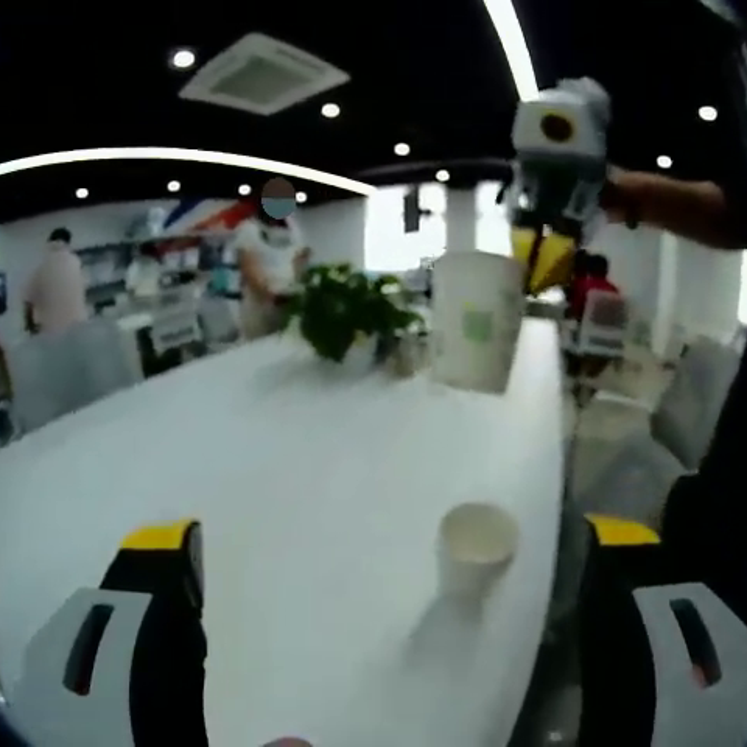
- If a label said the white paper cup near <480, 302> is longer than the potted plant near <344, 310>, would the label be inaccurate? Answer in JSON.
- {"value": "yes"}
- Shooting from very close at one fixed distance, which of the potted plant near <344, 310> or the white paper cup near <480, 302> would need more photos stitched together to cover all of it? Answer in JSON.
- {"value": "the potted plant"}
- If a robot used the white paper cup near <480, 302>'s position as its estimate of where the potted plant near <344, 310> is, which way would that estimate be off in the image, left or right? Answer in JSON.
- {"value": "right"}
